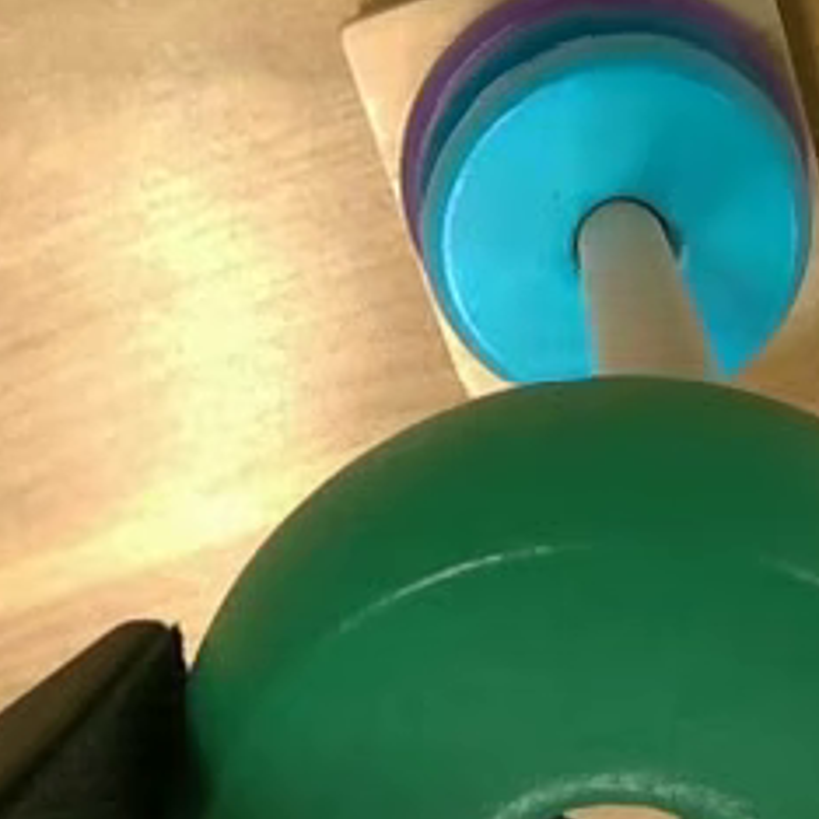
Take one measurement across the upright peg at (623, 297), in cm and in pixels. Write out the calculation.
Physical size: about 1.3 cm
Edges: (587, 307), (682, 283)
Apparent size = sqrt((682 - 587)^2 + (307 - 283)^2) = 98 px
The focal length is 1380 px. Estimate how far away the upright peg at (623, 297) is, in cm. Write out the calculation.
Depth = focal length * physical size / apparent size = 1380 * 1.3 / 98 = 18.3 cm
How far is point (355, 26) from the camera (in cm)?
26.9
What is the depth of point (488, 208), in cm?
21.9
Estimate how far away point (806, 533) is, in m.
0.081
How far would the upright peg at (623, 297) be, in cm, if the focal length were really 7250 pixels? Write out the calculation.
Depth = focal length * physical size / apparent size = 7250 * 1.3 / 98 = 96.2 cm
